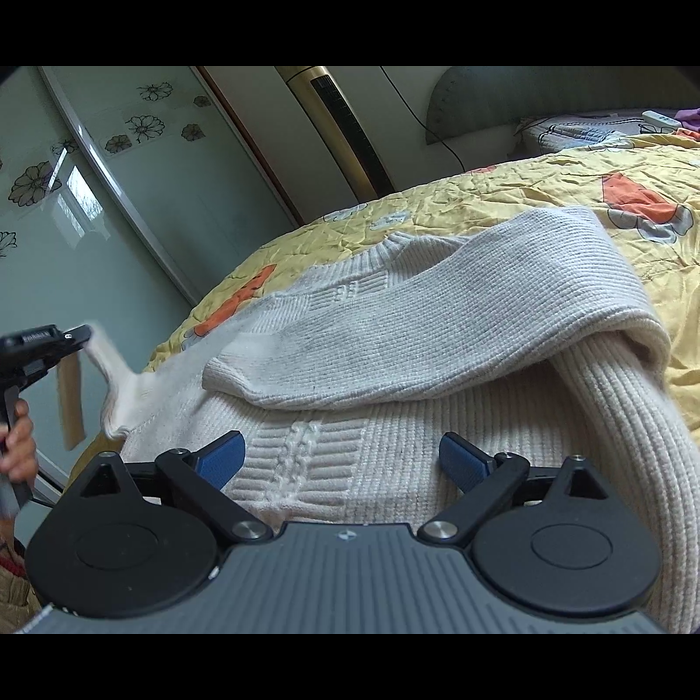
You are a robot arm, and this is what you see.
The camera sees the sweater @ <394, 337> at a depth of 0.219 metres.
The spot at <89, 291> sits 0.687 metres from the camera.
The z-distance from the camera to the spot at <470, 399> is 0.162 metres.
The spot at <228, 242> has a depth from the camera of 1.140 metres.
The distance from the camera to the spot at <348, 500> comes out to 0.151 metres.
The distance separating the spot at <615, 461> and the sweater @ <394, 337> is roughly 0.158 metres.
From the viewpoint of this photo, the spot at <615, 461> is 0.091 metres away.
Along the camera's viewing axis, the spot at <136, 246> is 0.823 metres out.
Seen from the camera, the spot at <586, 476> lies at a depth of 0.069 metres.
